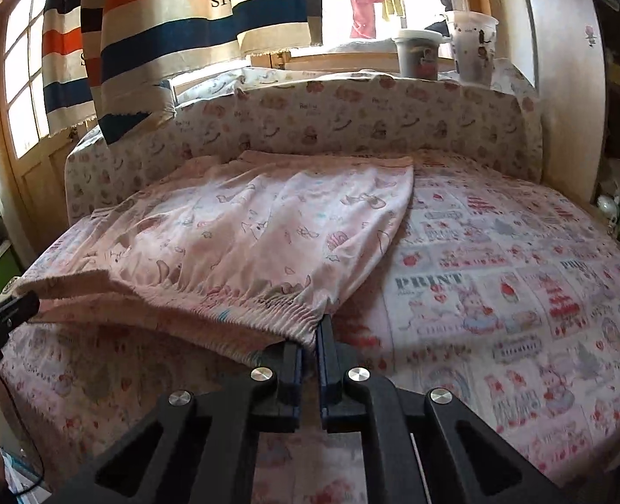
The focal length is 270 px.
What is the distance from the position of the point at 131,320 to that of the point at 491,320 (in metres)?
0.241

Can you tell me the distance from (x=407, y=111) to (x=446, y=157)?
11.1 cm

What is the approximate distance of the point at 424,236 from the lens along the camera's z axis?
0.728ft

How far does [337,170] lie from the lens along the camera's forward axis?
365mm

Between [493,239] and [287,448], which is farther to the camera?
[493,239]

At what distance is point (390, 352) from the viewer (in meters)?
0.138

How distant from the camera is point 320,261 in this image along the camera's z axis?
7.32 inches

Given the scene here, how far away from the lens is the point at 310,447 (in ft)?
0.337

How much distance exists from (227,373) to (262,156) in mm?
389

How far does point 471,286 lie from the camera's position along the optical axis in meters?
0.167

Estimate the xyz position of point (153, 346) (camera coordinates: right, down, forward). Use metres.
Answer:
(-0.107, 0.064, 0.153)

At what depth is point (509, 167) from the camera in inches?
18.09

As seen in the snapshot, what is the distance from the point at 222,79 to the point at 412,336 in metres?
0.576

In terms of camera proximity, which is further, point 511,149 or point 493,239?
point 511,149

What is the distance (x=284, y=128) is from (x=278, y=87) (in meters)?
0.080

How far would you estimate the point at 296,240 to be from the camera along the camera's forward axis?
215mm

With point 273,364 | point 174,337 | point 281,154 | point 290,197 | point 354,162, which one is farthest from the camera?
point 281,154

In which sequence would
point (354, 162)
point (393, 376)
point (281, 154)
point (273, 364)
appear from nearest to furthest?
1. point (273, 364)
2. point (393, 376)
3. point (354, 162)
4. point (281, 154)

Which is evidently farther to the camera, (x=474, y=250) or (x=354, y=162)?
(x=354, y=162)

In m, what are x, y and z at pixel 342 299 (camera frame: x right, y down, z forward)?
(0.020, 0.029, 0.159)

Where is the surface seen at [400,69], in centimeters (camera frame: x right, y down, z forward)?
(18.5, -37.1, 43.0)

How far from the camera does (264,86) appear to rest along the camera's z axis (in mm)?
415

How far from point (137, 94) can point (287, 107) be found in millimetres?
268
